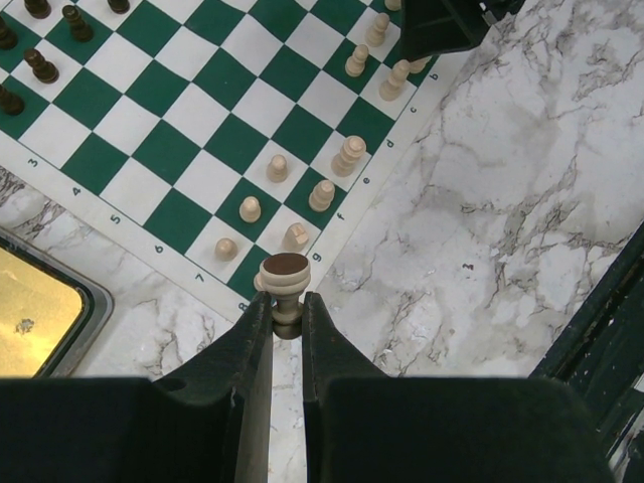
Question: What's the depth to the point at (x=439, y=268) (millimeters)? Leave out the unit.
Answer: 346

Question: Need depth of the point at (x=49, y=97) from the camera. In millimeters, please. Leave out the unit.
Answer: 318

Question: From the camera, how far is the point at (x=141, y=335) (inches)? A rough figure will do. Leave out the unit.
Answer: 12

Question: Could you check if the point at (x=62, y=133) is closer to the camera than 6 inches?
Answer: nope

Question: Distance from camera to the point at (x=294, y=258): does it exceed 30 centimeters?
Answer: nope

